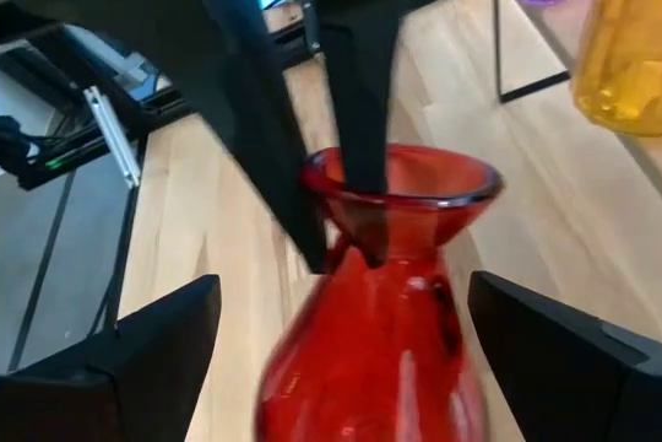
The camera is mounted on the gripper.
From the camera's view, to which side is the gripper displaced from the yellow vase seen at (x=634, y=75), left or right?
Left
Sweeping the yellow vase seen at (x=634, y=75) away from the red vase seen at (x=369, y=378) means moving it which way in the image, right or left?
Right
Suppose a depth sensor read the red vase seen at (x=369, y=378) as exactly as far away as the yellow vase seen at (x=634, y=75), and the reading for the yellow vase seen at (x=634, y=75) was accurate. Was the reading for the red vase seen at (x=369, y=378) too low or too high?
Too high
